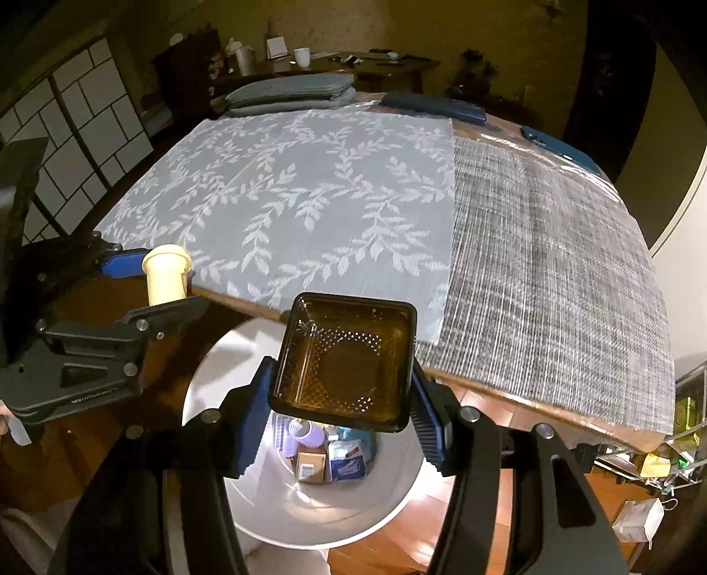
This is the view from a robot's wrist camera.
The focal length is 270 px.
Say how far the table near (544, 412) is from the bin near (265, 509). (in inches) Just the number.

11.9

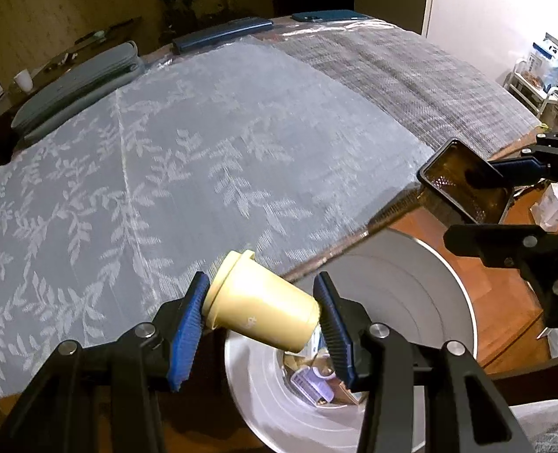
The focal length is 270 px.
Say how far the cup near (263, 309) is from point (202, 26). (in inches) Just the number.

64.6

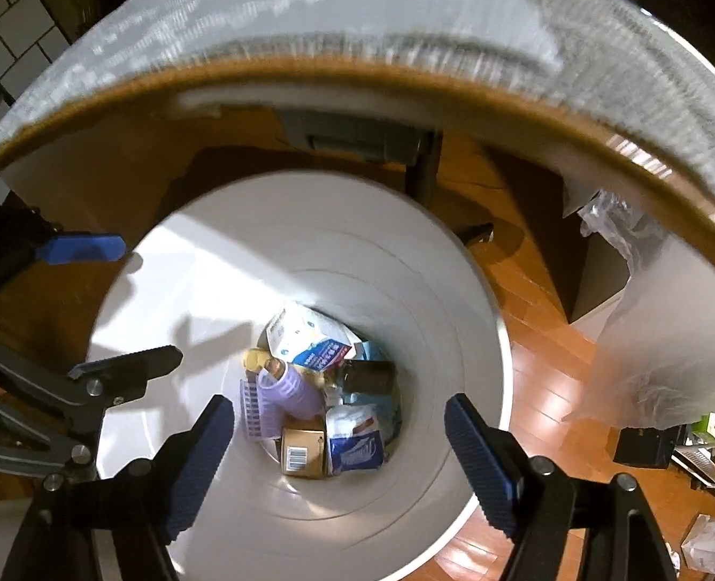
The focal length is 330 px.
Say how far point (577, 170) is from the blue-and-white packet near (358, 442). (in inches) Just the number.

11.5

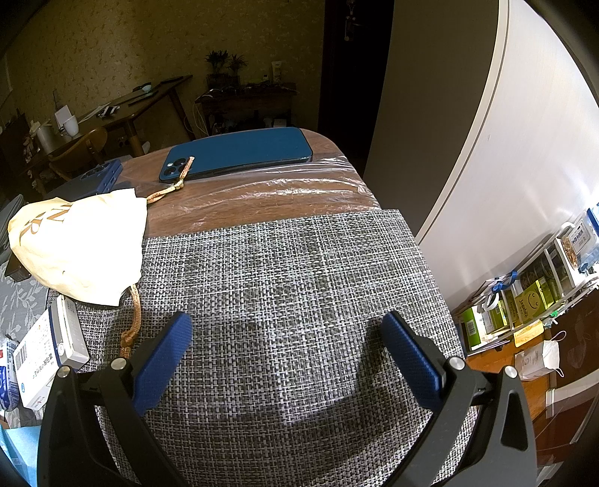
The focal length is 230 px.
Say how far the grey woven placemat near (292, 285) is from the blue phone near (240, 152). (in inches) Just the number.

5.3

